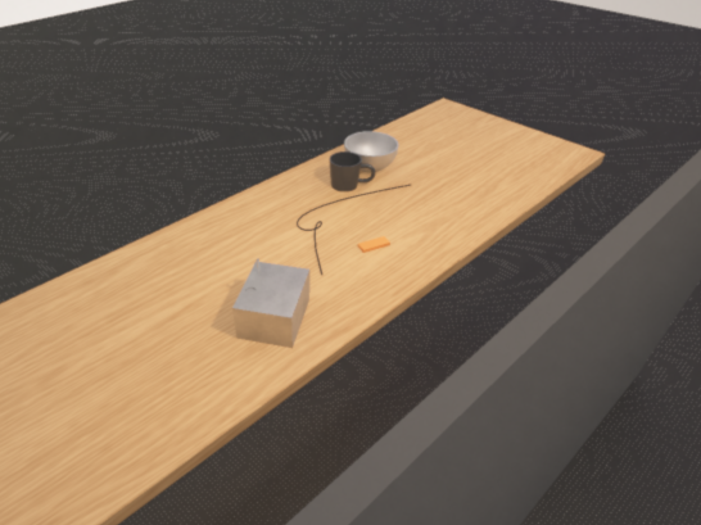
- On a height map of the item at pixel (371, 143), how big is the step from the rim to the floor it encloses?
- 57 millimetres
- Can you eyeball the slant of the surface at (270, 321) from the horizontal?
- 89 degrees
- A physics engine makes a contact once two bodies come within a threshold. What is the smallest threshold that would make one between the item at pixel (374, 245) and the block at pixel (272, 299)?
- 174 millimetres
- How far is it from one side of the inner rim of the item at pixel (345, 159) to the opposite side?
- 68 millimetres
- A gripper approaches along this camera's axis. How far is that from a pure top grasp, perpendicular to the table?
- 52 degrees
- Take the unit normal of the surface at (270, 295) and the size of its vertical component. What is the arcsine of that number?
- 90 degrees
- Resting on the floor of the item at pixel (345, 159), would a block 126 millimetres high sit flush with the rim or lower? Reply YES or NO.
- NO
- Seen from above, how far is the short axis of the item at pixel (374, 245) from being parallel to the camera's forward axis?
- 28 degrees
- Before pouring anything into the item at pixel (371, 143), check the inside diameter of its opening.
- 120 millimetres
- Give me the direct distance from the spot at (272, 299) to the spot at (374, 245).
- 304 millimetres
